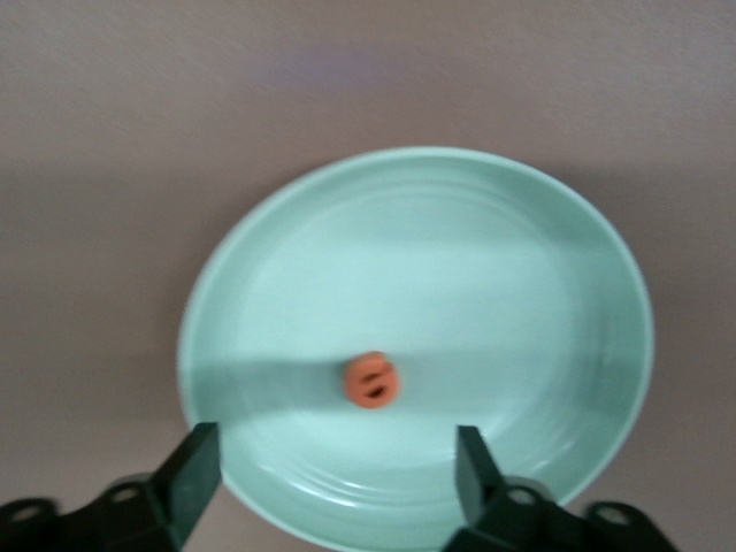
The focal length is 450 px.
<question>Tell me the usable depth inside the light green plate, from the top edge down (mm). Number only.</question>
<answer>22</answer>
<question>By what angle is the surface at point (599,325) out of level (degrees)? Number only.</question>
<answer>36</answer>
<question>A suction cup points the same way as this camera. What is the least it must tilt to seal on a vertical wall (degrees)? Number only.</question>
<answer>71</answer>
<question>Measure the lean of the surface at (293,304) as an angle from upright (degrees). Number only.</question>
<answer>86</answer>
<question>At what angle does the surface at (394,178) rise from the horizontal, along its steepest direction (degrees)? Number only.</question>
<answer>43</answer>
